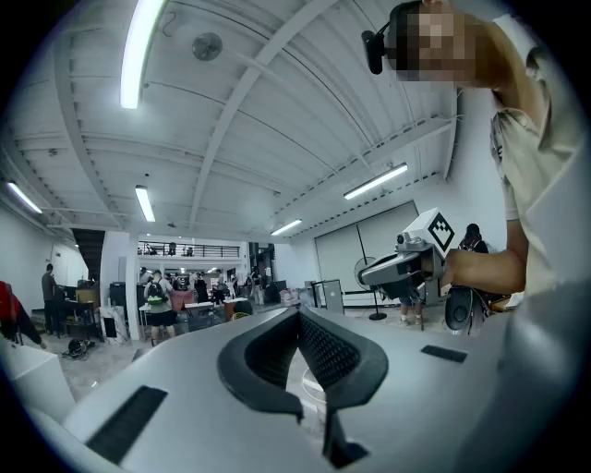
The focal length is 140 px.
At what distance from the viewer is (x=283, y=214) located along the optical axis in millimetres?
3538

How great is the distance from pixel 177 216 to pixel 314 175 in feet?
10.663

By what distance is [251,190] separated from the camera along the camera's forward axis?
8.148 ft

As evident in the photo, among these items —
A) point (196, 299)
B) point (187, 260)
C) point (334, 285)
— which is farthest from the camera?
point (187, 260)

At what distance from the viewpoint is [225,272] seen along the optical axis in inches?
220.83

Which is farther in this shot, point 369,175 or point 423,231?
point 369,175

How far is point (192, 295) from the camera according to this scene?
3.243m

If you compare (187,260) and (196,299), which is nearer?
(196,299)

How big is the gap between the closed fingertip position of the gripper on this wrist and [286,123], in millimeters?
1844

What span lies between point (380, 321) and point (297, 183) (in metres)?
3.239

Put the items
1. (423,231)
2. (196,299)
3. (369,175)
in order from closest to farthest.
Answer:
1. (423,231)
2. (369,175)
3. (196,299)

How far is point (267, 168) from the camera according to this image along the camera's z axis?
6.619ft

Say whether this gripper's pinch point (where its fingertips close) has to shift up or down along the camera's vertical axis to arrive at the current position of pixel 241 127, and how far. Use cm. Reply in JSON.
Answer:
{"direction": "up", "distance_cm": 130.6}

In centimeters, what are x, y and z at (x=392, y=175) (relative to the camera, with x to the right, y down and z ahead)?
(158.3, -99.0, 186.1)

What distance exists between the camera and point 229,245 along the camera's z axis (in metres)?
5.590

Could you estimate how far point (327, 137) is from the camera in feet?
5.225

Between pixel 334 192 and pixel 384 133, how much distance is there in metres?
1.611

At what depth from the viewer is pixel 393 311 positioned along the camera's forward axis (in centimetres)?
256.5

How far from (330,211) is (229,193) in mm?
2734

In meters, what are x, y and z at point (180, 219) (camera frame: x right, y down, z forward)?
(-2.865, -0.441, 2.867)

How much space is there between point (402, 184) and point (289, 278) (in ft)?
16.707

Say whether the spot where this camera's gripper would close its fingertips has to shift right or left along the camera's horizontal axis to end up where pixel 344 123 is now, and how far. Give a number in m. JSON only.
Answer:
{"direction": "right", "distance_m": 0.615}

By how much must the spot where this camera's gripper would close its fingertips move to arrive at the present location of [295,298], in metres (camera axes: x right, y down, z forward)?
(0.022, 2.280, 4.834)

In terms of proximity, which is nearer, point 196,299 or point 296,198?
point 296,198

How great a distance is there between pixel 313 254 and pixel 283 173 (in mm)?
3392

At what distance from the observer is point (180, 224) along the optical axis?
2902 millimetres

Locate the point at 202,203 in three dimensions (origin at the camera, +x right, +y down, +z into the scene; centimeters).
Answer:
(-192.1, -69.4, 252.4)
